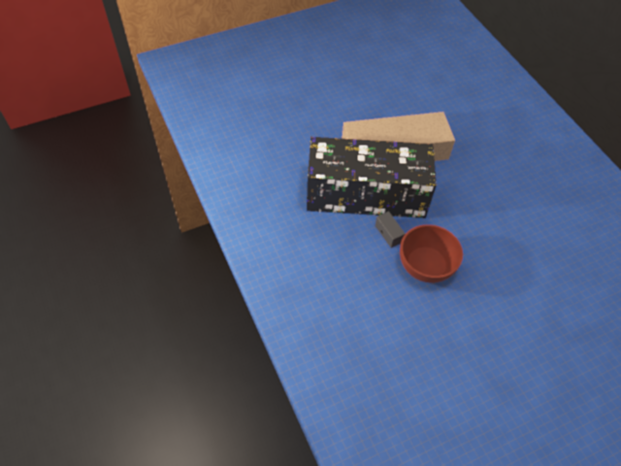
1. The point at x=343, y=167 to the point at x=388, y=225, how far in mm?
144
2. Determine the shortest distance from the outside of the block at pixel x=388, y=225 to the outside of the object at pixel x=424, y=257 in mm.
7
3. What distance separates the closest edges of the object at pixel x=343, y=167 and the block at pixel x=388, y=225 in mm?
11
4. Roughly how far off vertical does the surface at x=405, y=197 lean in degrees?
0
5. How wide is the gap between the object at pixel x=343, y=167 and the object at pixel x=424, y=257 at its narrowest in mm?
50
